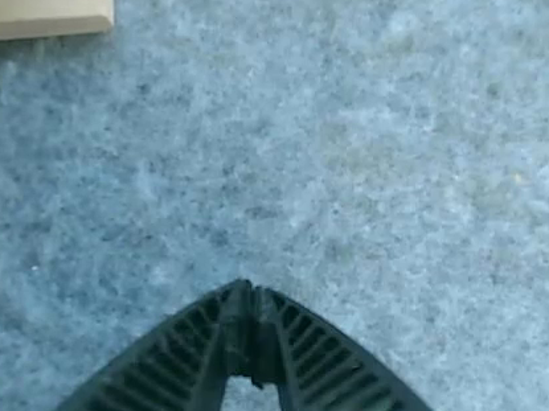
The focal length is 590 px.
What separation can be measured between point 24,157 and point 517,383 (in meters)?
0.124

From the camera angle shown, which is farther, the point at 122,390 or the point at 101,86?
the point at 101,86

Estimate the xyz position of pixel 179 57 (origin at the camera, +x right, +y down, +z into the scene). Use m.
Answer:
(-0.023, -0.036, 0.144)

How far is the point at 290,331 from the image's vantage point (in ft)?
0.349

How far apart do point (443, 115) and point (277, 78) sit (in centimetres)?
4.1

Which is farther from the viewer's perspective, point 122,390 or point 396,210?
point 396,210

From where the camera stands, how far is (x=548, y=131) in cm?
14.1

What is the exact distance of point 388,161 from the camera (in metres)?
0.140

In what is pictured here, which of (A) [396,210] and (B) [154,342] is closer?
(B) [154,342]

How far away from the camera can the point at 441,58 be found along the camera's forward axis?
0.143 metres

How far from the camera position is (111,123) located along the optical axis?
5.59 inches

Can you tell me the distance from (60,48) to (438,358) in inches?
4.52

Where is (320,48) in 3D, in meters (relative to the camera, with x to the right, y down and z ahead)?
(0.011, -0.038, 0.144)

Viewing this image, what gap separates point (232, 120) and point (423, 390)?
0.076 m

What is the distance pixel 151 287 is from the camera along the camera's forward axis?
0.137 metres

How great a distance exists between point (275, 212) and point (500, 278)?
0.054 metres

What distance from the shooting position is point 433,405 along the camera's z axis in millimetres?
135

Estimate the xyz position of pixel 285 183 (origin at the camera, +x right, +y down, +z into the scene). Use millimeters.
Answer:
(3, -5, 140)

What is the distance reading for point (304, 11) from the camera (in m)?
0.145

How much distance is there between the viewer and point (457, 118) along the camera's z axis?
0.142 metres
